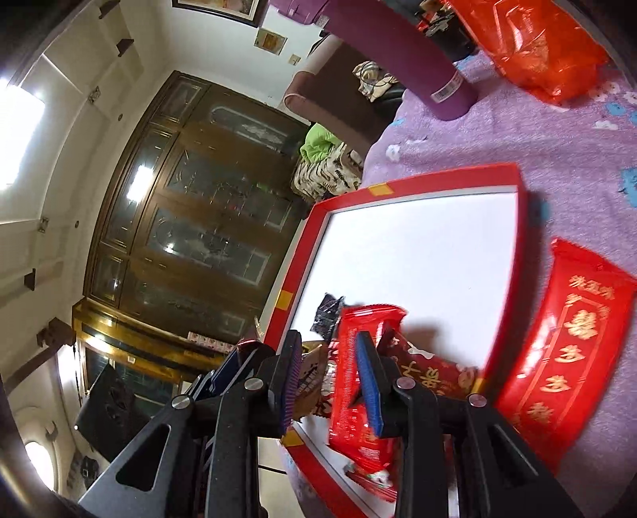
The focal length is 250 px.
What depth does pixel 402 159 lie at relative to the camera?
22.1 centimetres

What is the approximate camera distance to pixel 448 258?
156 mm

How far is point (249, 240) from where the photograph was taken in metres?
2.925

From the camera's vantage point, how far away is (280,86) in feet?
7.178

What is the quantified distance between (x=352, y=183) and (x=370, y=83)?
0.828 meters

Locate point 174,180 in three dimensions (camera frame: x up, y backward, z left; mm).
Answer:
(1122, -2382, 1809)

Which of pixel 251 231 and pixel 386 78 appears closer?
pixel 386 78

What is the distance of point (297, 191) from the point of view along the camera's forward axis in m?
2.489

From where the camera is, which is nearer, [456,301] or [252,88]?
[456,301]

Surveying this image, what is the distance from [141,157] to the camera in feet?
6.961

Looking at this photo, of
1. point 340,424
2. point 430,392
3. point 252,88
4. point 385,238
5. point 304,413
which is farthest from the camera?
point 252,88

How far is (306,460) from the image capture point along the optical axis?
0.576ft

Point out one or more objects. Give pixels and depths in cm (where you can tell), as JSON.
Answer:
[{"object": "long red packet", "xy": [358, 391]}, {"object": "red-rimmed white tray", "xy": [438, 179], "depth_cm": 16.1}, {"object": "small dark red packet", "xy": [426, 367], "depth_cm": 11.0}]

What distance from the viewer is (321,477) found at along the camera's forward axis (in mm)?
154

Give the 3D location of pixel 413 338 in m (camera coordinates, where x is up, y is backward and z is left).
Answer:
(-0.045, -0.160, -0.062)

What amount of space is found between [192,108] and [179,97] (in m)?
0.306

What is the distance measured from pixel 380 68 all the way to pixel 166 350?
354.8 cm

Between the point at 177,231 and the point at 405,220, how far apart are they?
9.878ft
